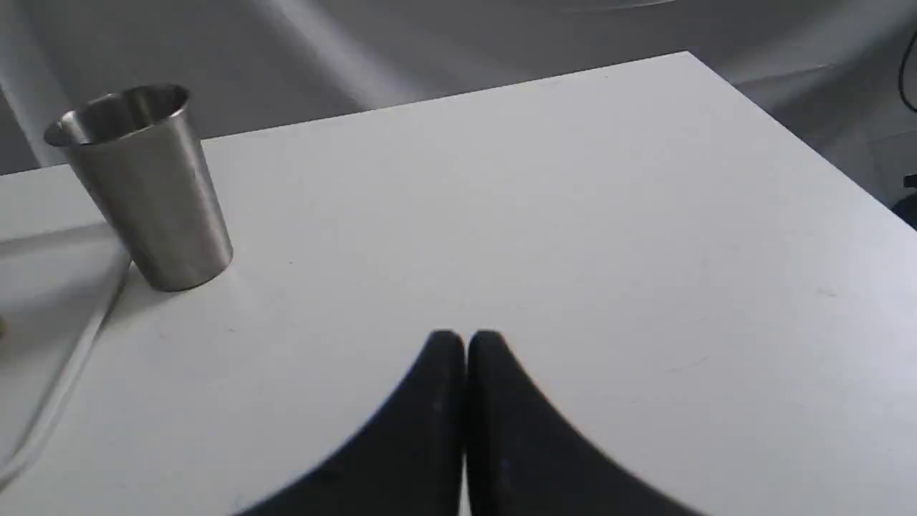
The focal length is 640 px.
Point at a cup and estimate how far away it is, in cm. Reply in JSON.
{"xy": [125, 138], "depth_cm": 38.8}
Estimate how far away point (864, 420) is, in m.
0.301
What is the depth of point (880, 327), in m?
0.349
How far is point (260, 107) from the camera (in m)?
1.200
